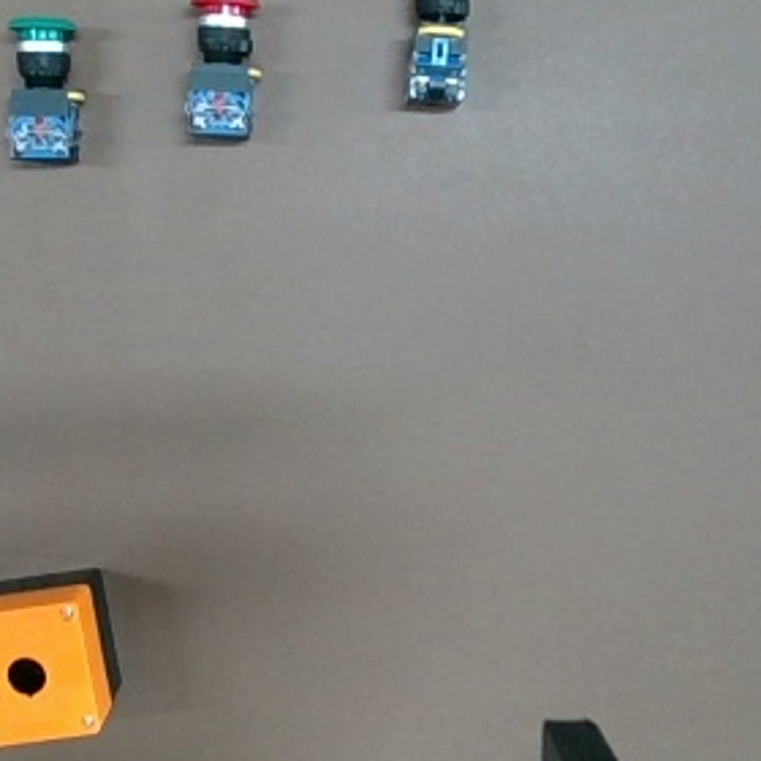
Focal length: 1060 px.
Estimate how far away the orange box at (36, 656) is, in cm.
60.2
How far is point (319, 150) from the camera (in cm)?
60.8
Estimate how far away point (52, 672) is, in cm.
58.4
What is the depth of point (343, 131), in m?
0.607
